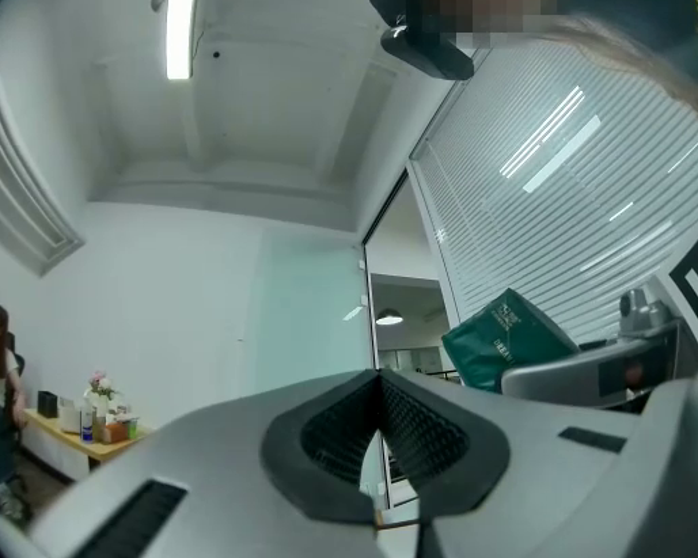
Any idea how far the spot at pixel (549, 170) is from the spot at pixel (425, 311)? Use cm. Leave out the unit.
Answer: 430.1
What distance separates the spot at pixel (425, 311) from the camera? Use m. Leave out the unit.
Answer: 4.389
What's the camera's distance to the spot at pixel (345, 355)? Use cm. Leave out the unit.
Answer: 153.1
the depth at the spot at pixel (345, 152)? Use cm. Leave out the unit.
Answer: 224.2
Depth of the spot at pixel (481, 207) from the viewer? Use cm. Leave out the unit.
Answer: 65.2
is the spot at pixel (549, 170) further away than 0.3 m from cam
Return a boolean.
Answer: true
